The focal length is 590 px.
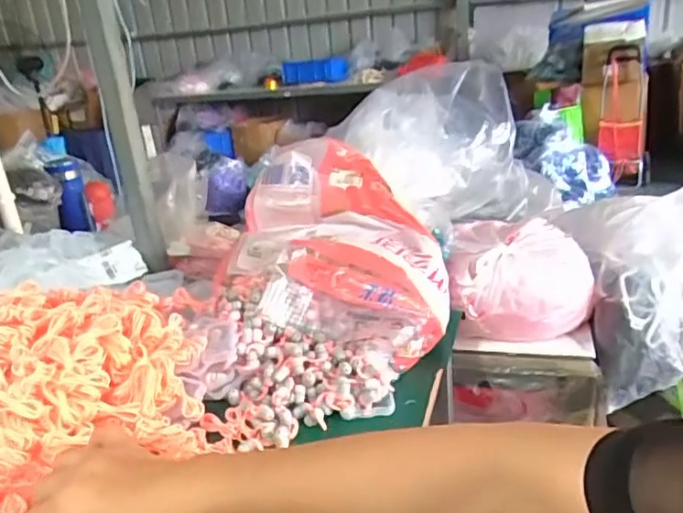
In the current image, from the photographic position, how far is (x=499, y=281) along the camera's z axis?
80.3cm

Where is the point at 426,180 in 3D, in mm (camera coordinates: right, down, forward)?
(153, -136, 1067)

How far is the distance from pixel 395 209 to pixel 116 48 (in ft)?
1.45

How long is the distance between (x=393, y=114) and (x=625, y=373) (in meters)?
0.57

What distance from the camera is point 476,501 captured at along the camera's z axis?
342 mm

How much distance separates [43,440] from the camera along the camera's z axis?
1.590 feet

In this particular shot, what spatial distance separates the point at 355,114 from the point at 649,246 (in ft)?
1.70

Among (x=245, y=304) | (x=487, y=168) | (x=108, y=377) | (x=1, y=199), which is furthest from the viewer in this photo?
(x=487, y=168)

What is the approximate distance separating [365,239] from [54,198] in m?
0.72

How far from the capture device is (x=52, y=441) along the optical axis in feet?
1.58

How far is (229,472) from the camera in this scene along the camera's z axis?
0.38 meters

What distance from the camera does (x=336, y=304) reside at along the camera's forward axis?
66.5cm

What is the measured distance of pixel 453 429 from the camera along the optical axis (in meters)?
0.37

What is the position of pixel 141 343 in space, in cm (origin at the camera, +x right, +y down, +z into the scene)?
(-20.9, 9.0, 62.0)

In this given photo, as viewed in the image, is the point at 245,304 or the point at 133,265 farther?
the point at 133,265

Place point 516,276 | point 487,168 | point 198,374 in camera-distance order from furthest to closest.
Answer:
point 487,168 → point 516,276 → point 198,374

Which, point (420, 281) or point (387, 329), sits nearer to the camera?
point (387, 329)

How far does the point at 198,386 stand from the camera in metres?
0.61

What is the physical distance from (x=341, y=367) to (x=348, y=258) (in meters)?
0.13

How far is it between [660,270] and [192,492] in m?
0.70

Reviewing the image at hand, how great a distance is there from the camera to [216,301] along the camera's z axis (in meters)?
0.68

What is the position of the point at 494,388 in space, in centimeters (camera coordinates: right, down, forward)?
(21.8, 18.8, 84.3)

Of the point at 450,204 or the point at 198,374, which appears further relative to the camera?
the point at 450,204
